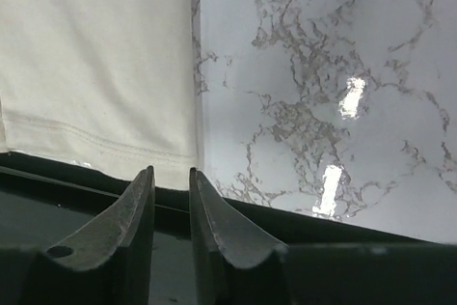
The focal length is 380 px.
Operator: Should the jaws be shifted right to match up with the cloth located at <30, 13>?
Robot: No.
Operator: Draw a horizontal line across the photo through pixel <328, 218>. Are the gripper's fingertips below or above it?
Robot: Above.
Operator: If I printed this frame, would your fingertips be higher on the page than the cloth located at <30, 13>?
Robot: No.
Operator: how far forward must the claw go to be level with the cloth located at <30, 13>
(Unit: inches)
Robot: Approximately 2.7 inches.
